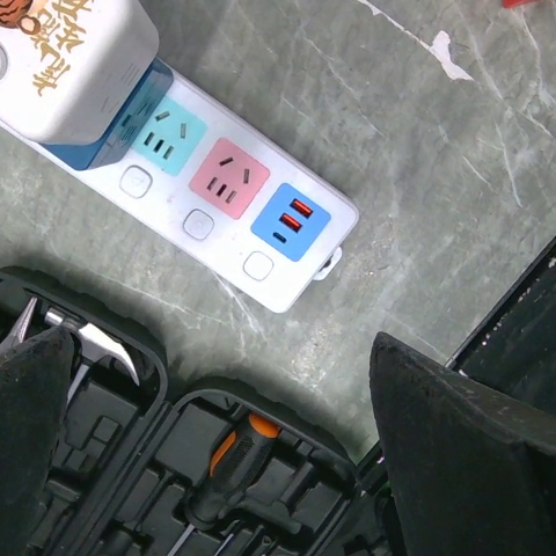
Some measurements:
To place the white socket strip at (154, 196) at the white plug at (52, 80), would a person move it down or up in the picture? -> up
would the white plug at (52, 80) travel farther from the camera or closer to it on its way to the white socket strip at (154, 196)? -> farther
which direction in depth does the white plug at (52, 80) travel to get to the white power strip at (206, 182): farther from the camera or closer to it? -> farther
